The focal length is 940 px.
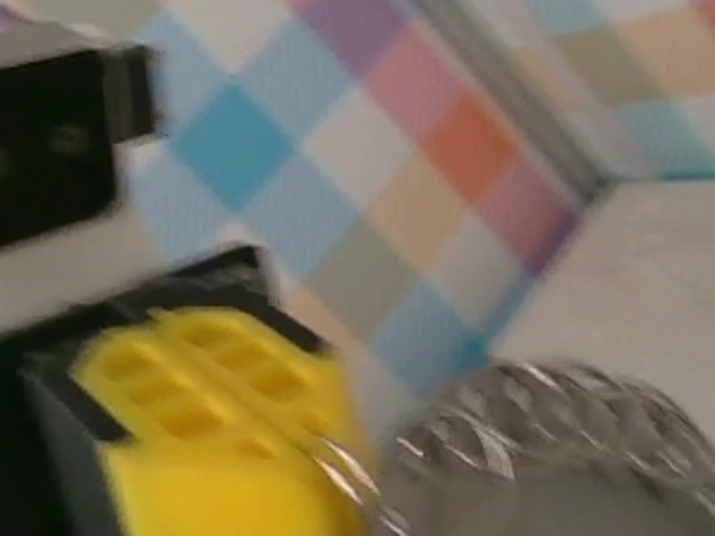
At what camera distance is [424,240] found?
36.24 inches

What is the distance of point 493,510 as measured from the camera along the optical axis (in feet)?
0.56

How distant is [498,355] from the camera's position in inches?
34.11

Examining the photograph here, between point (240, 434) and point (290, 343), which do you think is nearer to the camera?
point (240, 434)

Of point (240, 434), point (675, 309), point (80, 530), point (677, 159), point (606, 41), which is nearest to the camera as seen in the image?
point (240, 434)

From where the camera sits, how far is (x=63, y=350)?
19.9cm

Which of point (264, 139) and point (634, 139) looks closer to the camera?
point (264, 139)

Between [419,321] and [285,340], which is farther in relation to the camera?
[419,321]

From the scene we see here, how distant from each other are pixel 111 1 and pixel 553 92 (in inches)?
17.06

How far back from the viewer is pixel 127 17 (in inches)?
30.74

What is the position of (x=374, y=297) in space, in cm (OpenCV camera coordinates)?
(1.5, 2.7, 90.0)

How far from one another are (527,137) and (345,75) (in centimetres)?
21.2

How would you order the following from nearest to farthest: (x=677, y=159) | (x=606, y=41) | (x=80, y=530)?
(x=80, y=530) < (x=606, y=41) < (x=677, y=159)

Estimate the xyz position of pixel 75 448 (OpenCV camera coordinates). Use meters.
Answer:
(-0.051, 0.032, 0.173)

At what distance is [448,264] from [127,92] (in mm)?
740

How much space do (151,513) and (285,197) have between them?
2.303 ft

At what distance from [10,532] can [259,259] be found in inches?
3.52

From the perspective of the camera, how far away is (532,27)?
0.86 m

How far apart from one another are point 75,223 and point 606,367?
60.6cm

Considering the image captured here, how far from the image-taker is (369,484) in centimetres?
16.1

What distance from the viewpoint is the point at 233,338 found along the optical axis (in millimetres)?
195

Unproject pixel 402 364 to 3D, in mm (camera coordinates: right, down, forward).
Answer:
(43, 91, 918)

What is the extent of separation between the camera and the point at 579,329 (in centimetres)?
81.1
